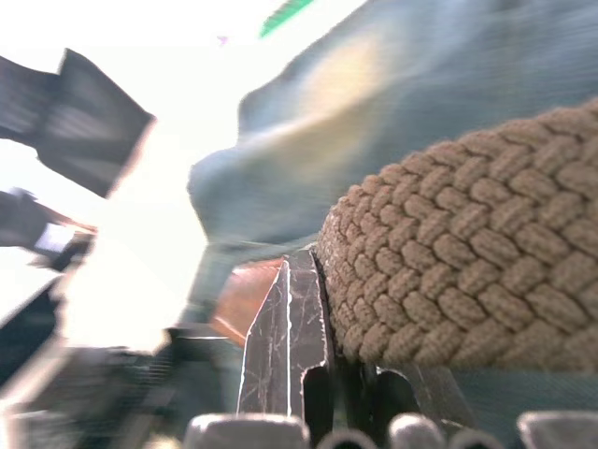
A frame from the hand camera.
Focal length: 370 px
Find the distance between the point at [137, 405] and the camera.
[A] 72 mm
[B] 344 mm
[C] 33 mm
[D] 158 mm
[D]
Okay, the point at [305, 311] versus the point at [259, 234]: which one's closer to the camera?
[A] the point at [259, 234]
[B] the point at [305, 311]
[B]
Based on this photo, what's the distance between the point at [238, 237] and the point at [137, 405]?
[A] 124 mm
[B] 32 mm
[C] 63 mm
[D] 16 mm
[A]
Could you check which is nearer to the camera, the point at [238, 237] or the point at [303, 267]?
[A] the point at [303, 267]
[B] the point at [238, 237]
[A]
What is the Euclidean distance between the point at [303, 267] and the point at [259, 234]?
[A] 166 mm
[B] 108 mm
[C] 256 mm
[A]
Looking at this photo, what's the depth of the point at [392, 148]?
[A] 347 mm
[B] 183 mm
[B]
